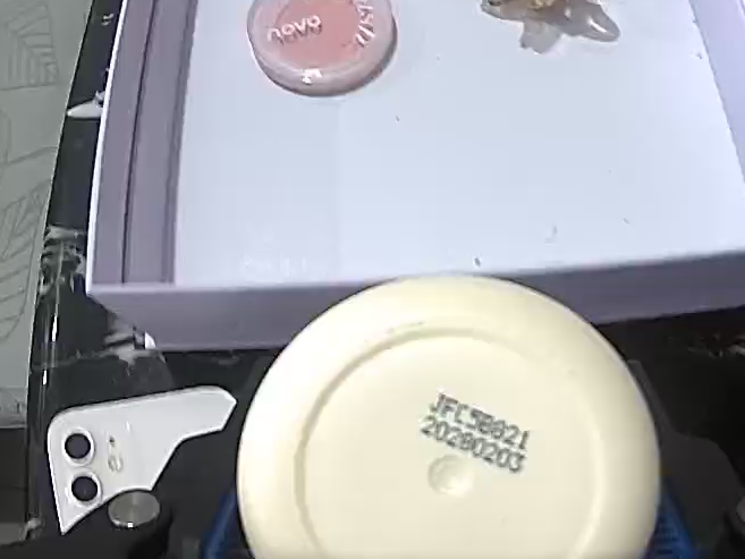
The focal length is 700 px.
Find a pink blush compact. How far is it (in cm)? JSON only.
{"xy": [323, 28], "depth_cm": 25.1}
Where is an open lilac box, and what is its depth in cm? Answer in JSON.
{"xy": [473, 169], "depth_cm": 24.6}
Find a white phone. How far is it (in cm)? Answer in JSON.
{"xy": [134, 459], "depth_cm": 19.6}
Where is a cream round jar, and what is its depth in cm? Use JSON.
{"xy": [448, 476], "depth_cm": 7.7}
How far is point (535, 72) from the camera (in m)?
0.264
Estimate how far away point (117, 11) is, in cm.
26.5
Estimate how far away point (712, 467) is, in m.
0.087
